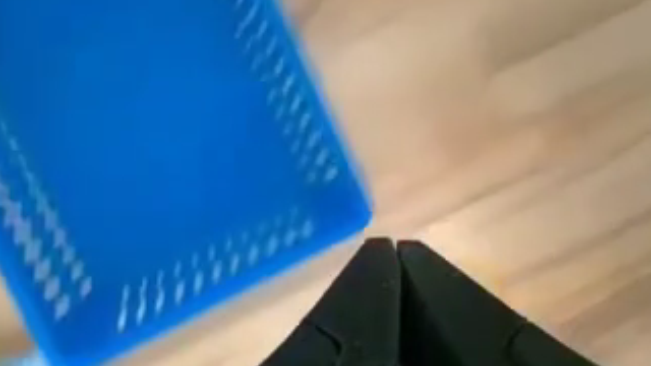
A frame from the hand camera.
camera distance the spot at pixel (389, 255) minus the spot at pixel (483, 364) (centimeters): 3.2
deeper of the spot at pixel (27, 273) and the spot at pixel (424, 354): spot at pixel (27, 273)
which farther the spot at pixel (188, 267) or the spot at pixel (186, 306): spot at pixel (188, 267)
the spot at pixel (521, 3) camera depth (centimeters): 28.9
real distance the spot at pixel (186, 306) to the spot at pixel (483, 364) (centimeters): 16.7
